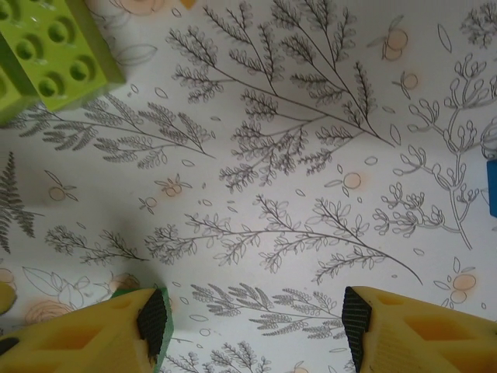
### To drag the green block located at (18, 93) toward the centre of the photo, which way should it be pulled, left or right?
Right.

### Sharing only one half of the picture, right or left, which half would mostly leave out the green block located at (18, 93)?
Right.

